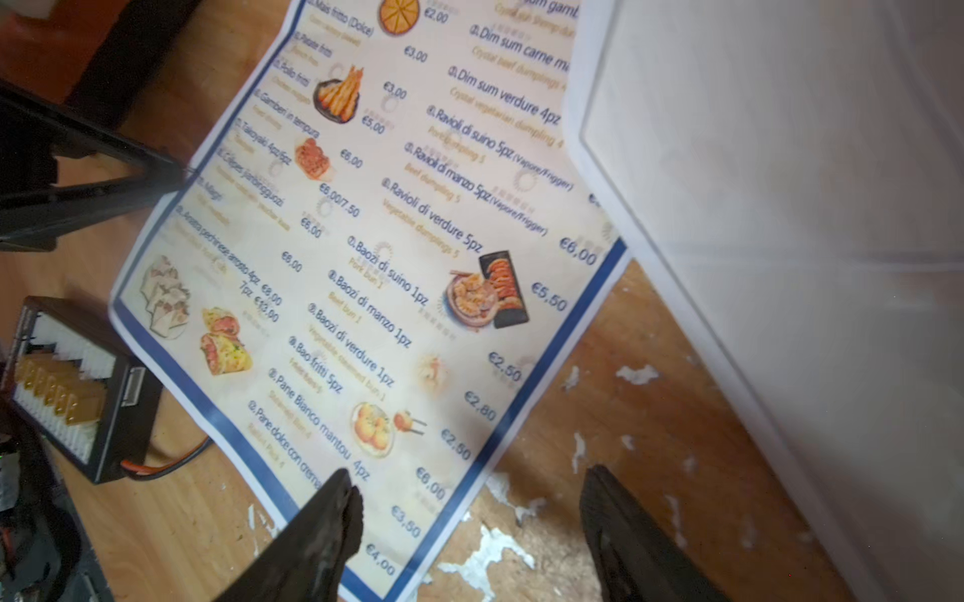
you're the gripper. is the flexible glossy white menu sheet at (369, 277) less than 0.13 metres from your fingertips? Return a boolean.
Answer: True
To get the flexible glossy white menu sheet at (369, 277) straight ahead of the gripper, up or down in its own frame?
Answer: Up
